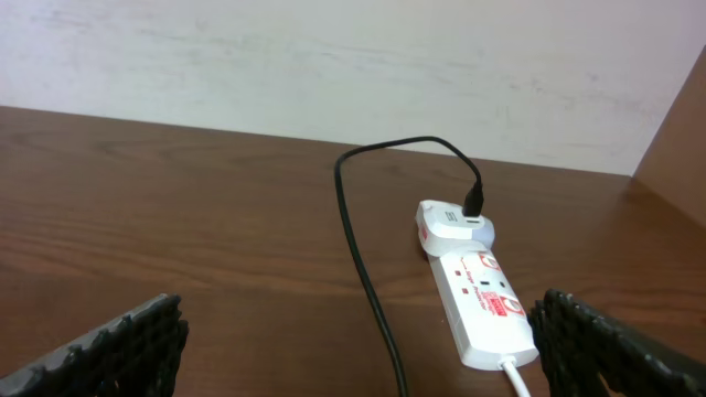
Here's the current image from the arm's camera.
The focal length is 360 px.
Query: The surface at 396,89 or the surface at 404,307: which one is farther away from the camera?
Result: the surface at 396,89
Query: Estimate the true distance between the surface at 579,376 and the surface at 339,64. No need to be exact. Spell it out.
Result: fifty-three centimetres
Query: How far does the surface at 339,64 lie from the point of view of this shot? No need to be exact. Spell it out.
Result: fifty-five centimetres
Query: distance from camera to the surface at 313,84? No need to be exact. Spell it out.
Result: fifty-seven centimetres
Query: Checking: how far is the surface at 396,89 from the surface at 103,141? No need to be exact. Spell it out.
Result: forty-six centimetres
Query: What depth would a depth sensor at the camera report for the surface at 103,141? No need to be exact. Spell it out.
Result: fifty-four centimetres
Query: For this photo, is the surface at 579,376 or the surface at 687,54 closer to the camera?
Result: the surface at 579,376
